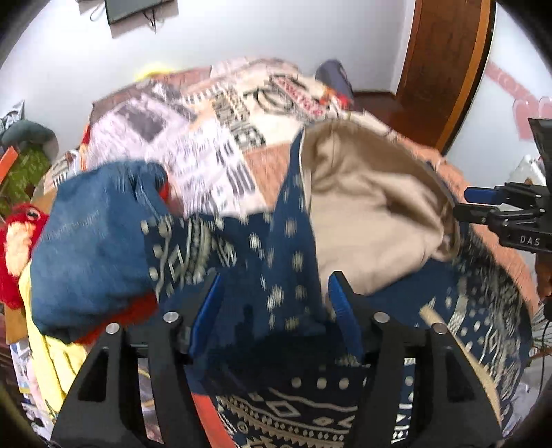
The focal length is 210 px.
What's the depth of the orange patchwork bedspread at column 214, row 131 in this frame? Give it in centimetres.
=> about 35.0 centimeters
What's the distance between pixel column 411, row 323 and pixel column 348, row 168? Give it in centimetres.
=> about 17.2 centimeters
How far does pixel column 143, row 196 lie from the point of view of this shot? Give it in centimetres.
=> about 19.9 centimeters
whats closer to the camera pixel column 333, row 64 or pixel column 348, row 168
=> pixel column 348, row 168
What's the 3D distance the orange patchwork bedspread at column 214, row 131 to pixel column 420, row 103? Give it in centimetres.
=> about 200.9 centimeters
